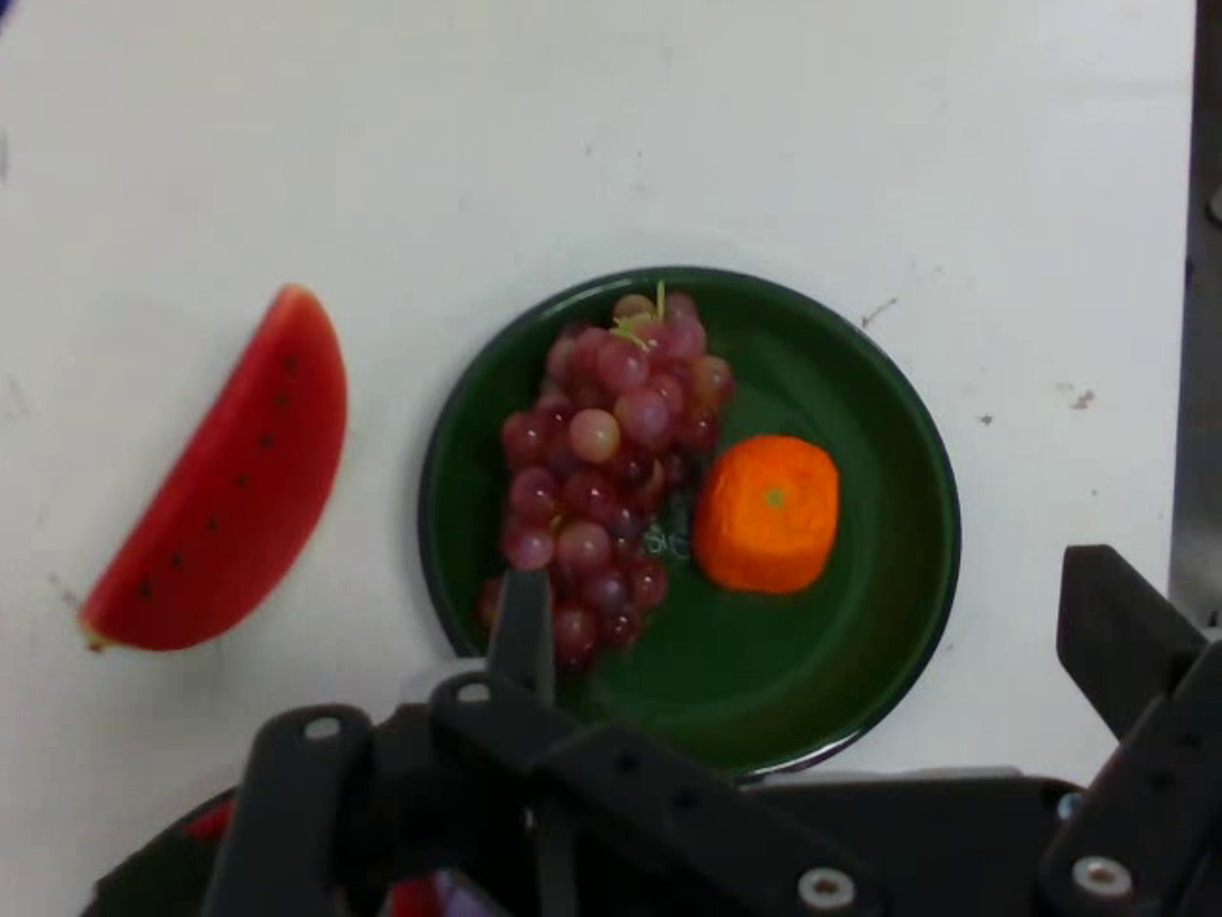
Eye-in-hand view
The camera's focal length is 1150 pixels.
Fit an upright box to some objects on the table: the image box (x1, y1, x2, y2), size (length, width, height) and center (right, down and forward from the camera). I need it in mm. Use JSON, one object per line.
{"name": "red watermelon slice", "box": [80, 285, 346, 650], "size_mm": [145, 38, 78], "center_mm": [-138, 14, 449]}

